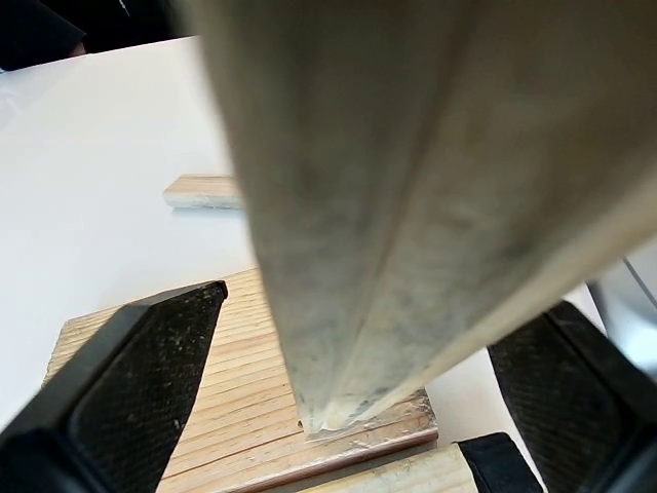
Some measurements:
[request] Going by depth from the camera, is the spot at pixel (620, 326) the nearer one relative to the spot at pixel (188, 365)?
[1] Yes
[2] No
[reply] 2
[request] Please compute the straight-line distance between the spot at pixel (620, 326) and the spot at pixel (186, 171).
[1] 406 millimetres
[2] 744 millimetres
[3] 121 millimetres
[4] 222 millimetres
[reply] 1
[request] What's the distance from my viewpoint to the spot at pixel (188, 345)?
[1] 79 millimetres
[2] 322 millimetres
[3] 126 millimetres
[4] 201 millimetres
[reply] 1
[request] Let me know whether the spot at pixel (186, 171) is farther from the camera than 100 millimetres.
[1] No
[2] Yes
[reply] 2
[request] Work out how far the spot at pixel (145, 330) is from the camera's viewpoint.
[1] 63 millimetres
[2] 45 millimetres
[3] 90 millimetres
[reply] 1
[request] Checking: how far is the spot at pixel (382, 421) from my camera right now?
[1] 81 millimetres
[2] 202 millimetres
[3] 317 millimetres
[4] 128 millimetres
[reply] 4
